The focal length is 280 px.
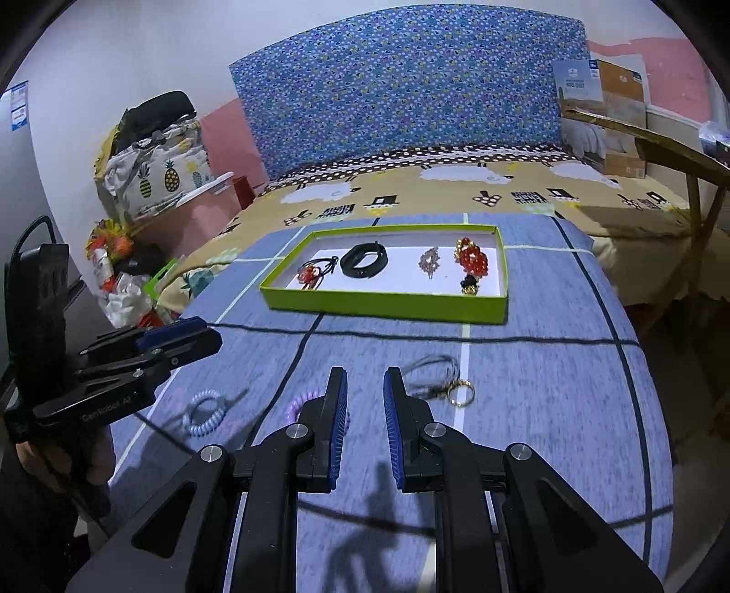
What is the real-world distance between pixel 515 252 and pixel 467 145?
1178mm

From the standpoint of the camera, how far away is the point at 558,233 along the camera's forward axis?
334 millimetres

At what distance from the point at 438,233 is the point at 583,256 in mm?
208

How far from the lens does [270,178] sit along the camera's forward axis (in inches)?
58.62

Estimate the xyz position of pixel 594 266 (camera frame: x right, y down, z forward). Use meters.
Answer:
(0.294, -0.050, 0.264)

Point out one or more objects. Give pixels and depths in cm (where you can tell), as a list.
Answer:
- pale coil tie [203,413]
- black band [365,260]
- gold ring [472,394]
- purple coil tie [299,406]
- green-rimmed tray [388,305]: 27.2 cm

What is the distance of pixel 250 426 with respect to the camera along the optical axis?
211mm

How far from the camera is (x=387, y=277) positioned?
34.0cm

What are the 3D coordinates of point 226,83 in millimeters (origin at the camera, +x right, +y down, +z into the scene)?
(-800, -1300, 1102)

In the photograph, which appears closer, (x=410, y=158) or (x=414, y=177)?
(x=414, y=177)

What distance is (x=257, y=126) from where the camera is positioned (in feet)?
4.214

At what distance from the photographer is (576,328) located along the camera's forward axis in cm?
20.9

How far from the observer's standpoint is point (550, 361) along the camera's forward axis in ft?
0.636

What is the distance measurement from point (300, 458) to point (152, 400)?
10.7cm

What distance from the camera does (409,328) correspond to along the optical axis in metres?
0.265

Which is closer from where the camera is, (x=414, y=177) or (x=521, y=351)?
(x=521, y=351)

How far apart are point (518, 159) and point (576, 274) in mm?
1018

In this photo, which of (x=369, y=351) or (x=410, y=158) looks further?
(x=410, y=158)
